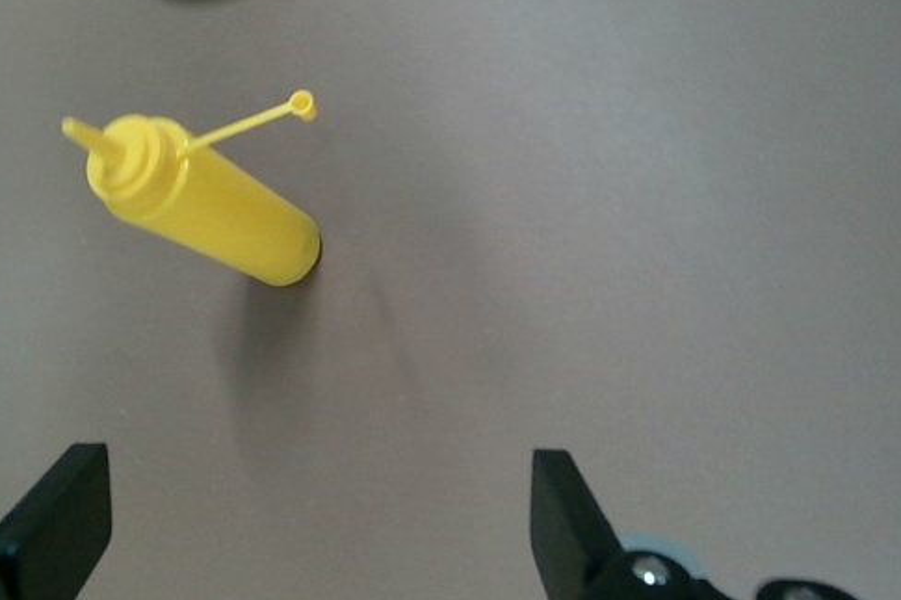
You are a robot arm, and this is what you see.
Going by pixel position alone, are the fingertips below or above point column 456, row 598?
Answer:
Above
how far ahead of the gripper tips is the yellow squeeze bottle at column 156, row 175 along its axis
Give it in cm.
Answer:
~13.5 cm
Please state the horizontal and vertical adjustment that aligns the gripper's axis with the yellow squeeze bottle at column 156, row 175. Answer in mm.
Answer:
Left: 76 mm, then up: 55 mm
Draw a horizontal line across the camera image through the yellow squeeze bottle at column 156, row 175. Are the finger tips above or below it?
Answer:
Below
